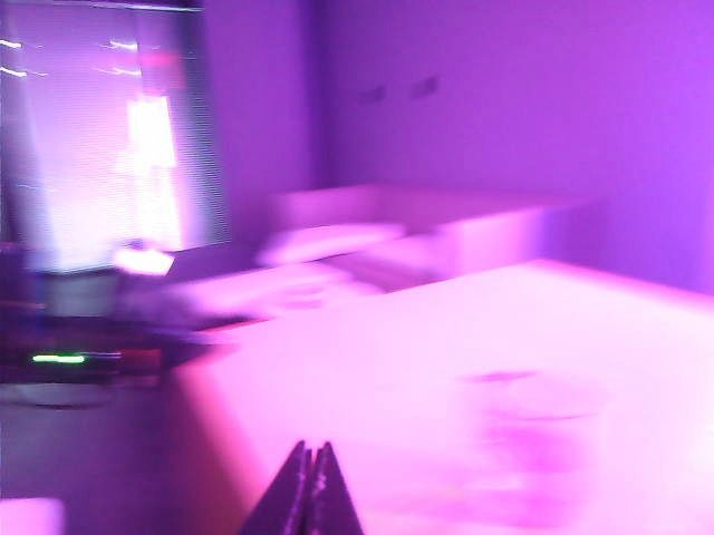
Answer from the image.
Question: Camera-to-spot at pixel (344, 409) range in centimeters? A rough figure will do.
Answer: 61 cm

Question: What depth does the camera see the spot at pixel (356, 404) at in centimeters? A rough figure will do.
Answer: 62 cm

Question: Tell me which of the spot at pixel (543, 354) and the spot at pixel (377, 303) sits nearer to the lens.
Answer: The spot at pixel (543, 354)

